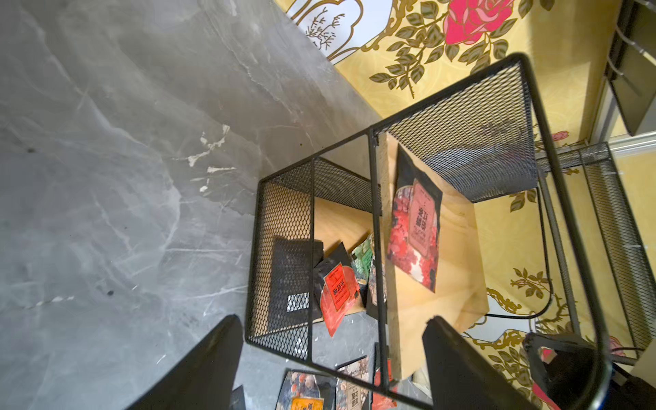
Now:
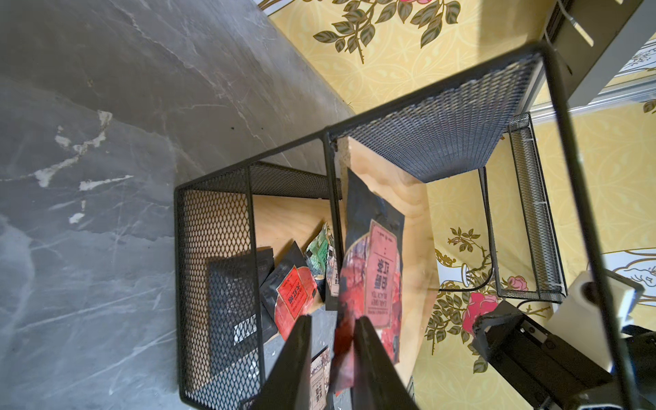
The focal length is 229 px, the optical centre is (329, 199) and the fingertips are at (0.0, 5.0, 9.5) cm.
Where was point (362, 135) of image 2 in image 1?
[398, 132]
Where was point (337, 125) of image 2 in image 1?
[378, 124]
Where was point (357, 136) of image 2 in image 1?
[395, 134]
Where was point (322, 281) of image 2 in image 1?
[364, 286]
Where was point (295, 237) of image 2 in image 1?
[342, 239]
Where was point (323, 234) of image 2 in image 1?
[368, 243]
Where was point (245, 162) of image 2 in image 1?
[311, 157]
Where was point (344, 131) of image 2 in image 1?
[383, 128]
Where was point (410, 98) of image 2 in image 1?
[429, 99]
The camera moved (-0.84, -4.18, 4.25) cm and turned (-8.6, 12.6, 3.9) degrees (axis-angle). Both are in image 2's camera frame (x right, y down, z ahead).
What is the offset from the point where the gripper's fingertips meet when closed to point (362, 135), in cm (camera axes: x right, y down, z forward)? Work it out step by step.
Match in image 1: (398, 132)
Lens distortion: small
Corrected for the turn = (398, 132) rotated by (8.6, -12.6, -3.9) degrees = (342, 93)
Shift in y = 93 - 135 = -42 px
Pixels from centre = 93 - 199 = -106 px
Depth = (focal length * move down - pixels from centre * move ahead) / shift = (229 * (-4.18) - (-106) * 4.25) / (-42) = (-957.22 - (-450.5)) / (-42) = -506.72 / (-42) = 12.1 cm
Right of the camera: about 1.7 cm
Down from the camera: about -3.2 cm
Offset = (right, down, depth) - fingertips = (1.7, -3.2, 12.1) - (0.0, 5.0, 9.5) = (1.7, -8.2, 2.6) cm
Between the fingers? no
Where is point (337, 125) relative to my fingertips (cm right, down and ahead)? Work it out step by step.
Match in image 1: (378, 124)
Lens distortion: small
Corrected for the turn = (378, 124) rotated by (8.6, -12.6, -3.9) degrees = (322, 84)
Shift in y = 84 - 125 = -41 px
Pixels from centre = 84 - 199 = -115 px
Depth = (focal length * move down - pixels from centre * move ahead) / shift = (229 * (-4.18) - (-115) * 4.25) / (-41) = (-957.22 - (-488.75)) / (-41) = -468.47 / (-41) = 11.4 cm
Right of the camera: about 0.4 cm
Down from the camera: about -3.4 cm
Offset = (right, down, depth) - fingertips = (0.4, -3.4, 11.4) - (0.0, 5.0, 9.5) = (0.4, -8.4, 1.9) cm
Between the fingers? no
